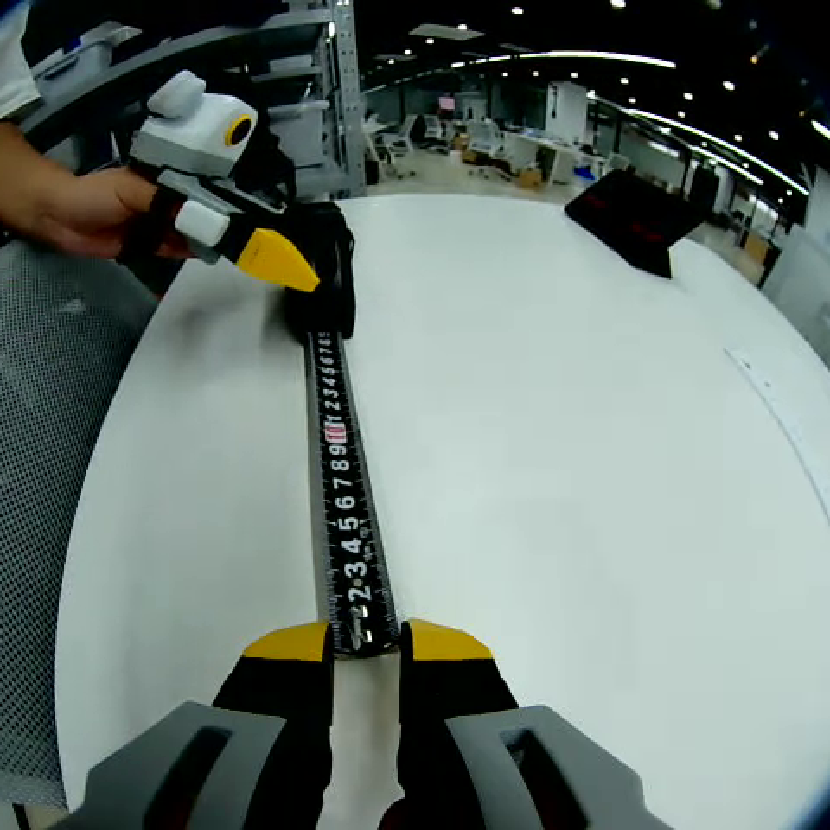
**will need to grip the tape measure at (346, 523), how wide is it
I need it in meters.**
approx. 0.024 m

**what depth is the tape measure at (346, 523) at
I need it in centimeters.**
approx. 14.6 cm

